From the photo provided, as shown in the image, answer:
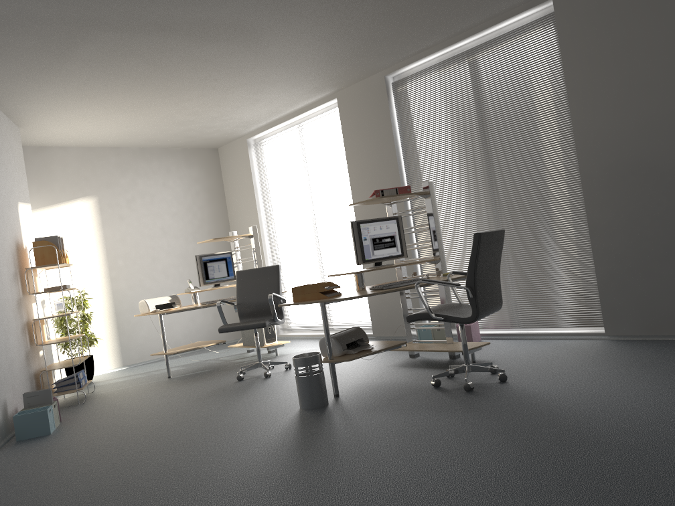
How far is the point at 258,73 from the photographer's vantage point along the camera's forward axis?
6004 mm

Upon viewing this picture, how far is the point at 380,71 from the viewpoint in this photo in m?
6.55

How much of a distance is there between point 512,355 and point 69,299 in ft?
17.1

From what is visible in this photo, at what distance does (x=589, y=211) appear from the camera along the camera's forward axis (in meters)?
5.00

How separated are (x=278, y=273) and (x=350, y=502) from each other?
3758mm

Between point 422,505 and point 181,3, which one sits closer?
point 422,505

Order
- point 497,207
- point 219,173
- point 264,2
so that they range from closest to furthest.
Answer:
1. point 264,2
2. point 497,207
3. point 219,173

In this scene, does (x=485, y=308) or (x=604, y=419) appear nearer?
(x=604, y=419)

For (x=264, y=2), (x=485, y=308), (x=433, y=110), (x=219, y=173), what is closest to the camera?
(x=485, y=308)

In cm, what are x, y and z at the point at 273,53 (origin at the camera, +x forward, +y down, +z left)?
(552, -185, 59)

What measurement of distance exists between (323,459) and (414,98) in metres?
4.35

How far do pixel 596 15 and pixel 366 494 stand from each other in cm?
420

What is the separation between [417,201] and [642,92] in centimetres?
249

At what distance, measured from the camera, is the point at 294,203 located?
8.10 meters

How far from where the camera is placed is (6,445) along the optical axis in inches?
177

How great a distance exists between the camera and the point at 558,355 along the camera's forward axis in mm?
4656

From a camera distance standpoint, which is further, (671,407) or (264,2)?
(264,2)

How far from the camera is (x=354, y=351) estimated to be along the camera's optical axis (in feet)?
14.9

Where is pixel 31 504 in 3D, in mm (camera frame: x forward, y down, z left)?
(3067, 1299, 1574)

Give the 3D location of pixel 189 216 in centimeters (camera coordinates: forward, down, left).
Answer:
(878, -54, 219)

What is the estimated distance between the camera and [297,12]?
469 cm

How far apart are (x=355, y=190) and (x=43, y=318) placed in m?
3.60

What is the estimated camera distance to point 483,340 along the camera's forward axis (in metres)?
5.86
